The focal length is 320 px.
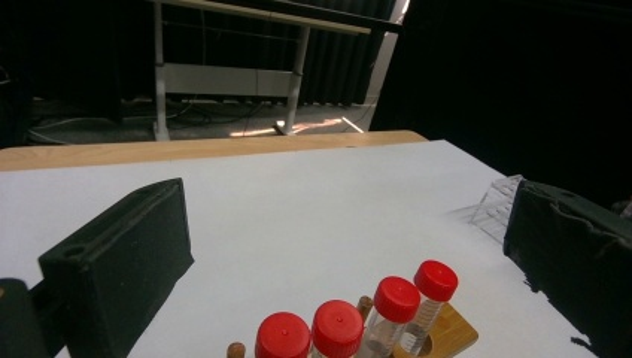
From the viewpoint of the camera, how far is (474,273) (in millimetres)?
381

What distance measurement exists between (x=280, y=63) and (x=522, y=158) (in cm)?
162.9

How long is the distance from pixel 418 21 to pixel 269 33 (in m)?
0.98

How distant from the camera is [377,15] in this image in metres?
2.40

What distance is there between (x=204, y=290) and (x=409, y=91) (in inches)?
59.43

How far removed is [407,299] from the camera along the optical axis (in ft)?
0.50

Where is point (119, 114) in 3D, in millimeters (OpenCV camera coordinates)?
(-930, -311, 1525)

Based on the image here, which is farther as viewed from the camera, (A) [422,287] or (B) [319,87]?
(B) [319,87]

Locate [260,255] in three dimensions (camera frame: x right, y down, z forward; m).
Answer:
(-0.058, 0.079, 0.335)

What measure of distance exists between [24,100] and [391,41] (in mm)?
2455

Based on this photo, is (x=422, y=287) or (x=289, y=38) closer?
(x=422, y=287)

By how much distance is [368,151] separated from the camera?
61.6 centimetres

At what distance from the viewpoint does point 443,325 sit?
201 mm

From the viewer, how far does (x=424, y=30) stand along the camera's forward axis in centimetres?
145.8

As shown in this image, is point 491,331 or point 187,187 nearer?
point 491,331

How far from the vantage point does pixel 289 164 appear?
1.674ft

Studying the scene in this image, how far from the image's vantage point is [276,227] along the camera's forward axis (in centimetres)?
37.8

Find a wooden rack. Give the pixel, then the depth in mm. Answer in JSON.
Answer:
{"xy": [449, 336], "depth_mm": 196}
